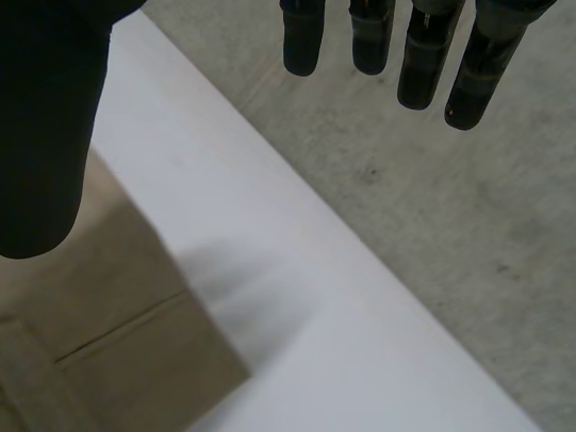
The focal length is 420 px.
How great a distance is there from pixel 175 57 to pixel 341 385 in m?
0.514

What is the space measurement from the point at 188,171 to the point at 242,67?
0.251 meters

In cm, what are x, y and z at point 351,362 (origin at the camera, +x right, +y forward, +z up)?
(5.8, 37.6, -13.2)

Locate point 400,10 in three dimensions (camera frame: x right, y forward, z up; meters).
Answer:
(0.141, 0.524, 0.258)

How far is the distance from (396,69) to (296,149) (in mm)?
170

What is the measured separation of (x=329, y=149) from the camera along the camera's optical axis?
585 millimetres

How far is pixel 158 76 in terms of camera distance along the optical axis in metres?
0.548

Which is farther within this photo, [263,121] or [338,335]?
[263,121]

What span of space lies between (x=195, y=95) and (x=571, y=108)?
46.0cm

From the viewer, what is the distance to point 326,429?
306 mm

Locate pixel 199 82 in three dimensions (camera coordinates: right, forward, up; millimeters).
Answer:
(-129, 615, 195)

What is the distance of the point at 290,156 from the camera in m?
0.608

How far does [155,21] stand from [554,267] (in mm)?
666

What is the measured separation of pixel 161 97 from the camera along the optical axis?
1.691 ft

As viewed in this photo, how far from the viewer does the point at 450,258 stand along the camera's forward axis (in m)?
0.540

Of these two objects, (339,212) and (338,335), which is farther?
(339,212)

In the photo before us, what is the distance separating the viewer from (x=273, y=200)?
50.4cm

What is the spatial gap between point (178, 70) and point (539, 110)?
469 mm

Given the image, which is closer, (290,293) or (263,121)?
(290,293)

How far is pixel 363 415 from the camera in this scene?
0.336 m

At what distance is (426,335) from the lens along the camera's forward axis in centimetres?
49.9
